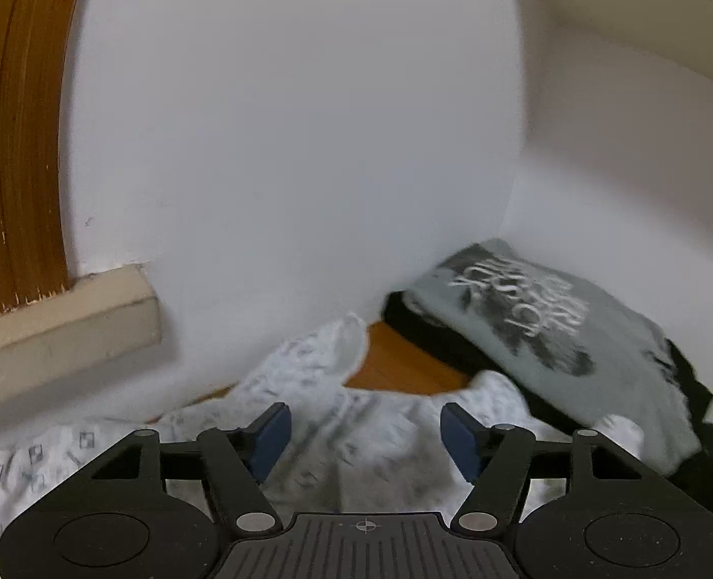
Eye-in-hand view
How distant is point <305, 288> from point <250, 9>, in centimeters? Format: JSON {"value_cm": 20.0}
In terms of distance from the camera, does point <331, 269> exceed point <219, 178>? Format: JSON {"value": true}
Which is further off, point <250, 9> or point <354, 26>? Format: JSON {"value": "point <354, 26>"}
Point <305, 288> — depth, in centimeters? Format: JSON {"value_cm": 28.6}
